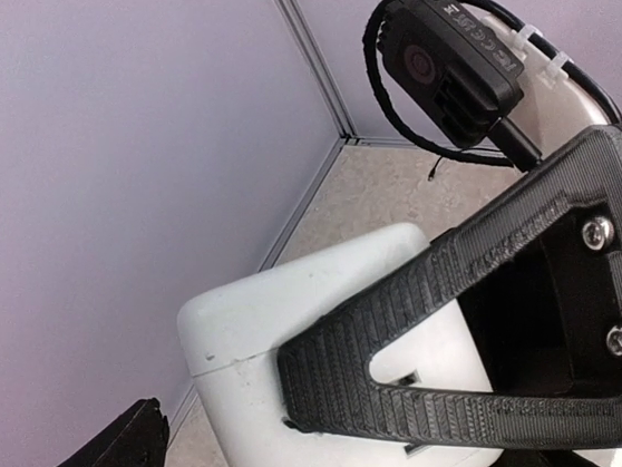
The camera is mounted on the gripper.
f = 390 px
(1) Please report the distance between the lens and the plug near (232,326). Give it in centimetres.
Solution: 6.6 cm
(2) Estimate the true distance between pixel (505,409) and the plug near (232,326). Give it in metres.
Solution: 0.050 m
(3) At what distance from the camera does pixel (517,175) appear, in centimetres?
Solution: 67.6 cm
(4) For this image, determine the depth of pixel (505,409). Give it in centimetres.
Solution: 5.7 cm
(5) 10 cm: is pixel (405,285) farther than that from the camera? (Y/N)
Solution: N
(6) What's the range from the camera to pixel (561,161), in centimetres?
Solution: 6.2 cm
